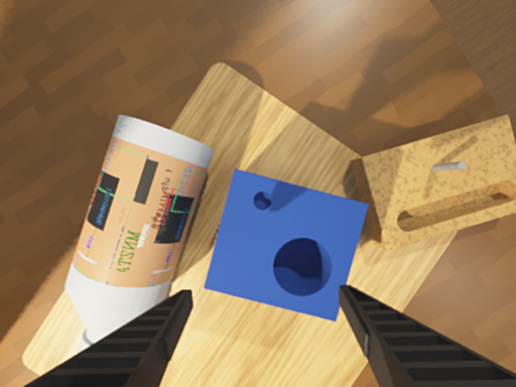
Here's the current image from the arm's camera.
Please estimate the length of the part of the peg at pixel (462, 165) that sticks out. 26 mm
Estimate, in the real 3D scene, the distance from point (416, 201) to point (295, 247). 108 mm
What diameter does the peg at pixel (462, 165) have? 6 mm
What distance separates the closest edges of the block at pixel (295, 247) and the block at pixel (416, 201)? 24 mm
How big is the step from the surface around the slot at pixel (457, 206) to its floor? 15 mm
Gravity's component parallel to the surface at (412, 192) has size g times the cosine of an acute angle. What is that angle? 90 deg
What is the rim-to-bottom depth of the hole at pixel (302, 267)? 30 mm
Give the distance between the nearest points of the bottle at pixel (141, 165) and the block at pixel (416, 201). 119 mm
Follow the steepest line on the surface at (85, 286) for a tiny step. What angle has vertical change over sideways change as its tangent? 13 deg
